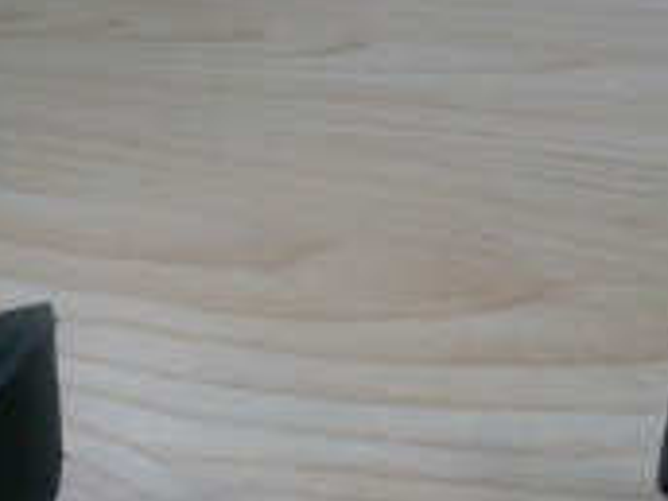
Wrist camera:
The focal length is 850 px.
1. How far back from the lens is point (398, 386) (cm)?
16.1 cm
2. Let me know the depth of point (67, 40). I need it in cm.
27.7 cm
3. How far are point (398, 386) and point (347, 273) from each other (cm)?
3.4 cm
